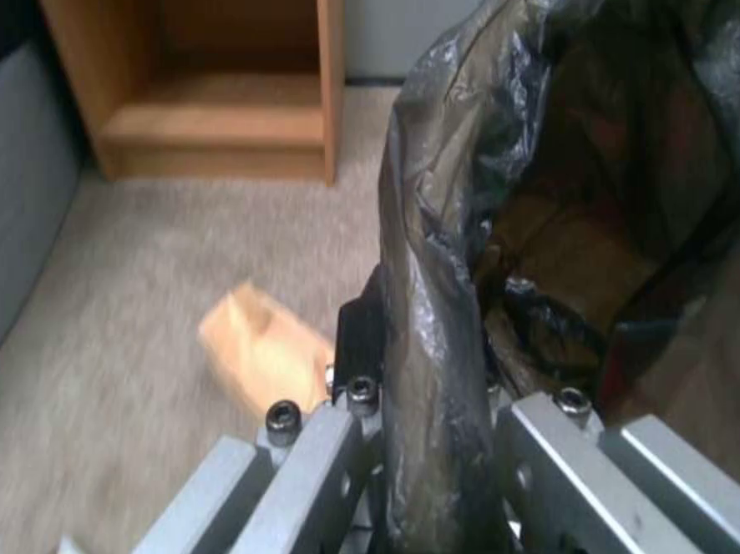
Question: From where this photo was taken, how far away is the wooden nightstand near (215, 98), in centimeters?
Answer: Looks like 74.7 cm.

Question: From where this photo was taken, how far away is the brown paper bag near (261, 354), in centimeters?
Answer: Looks like 42.5 cm.

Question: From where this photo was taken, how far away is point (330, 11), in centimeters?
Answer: Looks like 59.2 cm.

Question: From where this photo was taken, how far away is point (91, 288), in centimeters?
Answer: Looks like 54.7 cm.

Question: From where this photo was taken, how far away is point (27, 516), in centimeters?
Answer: Looks like 37.3 cm.

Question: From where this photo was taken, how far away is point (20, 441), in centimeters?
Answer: Looks like 41.7 cm.

